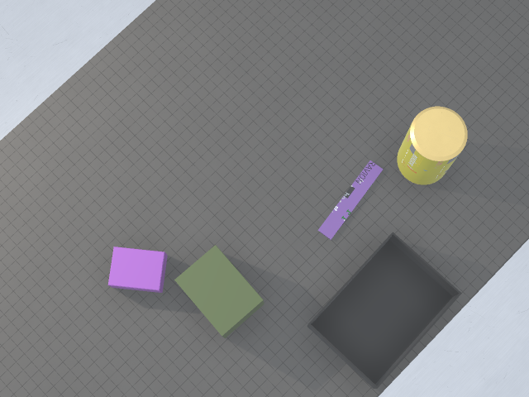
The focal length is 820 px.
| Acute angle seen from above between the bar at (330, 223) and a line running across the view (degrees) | 53 deg |
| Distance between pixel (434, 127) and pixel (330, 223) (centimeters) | 18.8 cm |
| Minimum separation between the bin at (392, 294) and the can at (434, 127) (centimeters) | 7.8 cm |
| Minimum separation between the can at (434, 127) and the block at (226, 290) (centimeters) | 24.1 cm |
